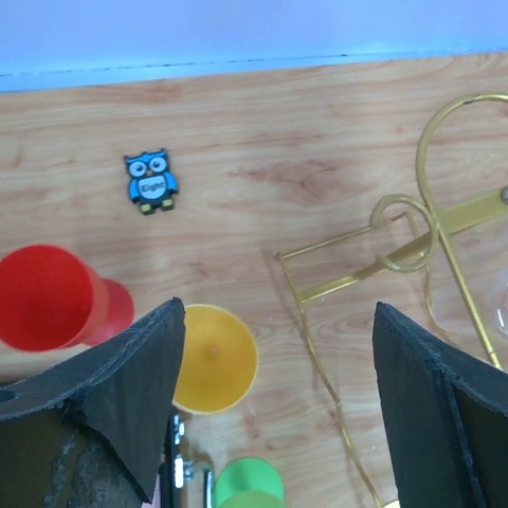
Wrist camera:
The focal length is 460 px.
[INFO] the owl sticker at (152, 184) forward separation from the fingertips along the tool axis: 0.309 metres
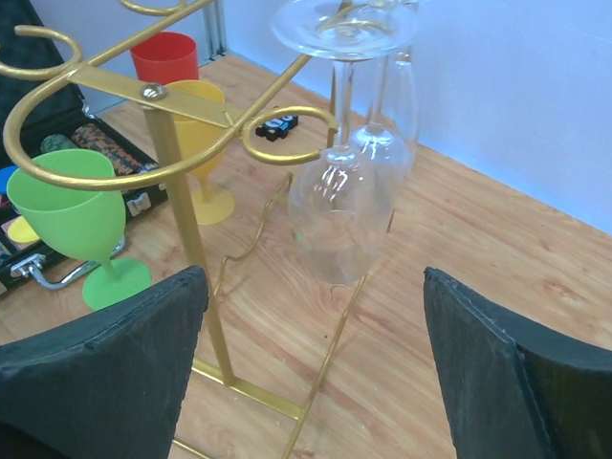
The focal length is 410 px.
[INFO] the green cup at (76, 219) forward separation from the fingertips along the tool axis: 0.142 metres
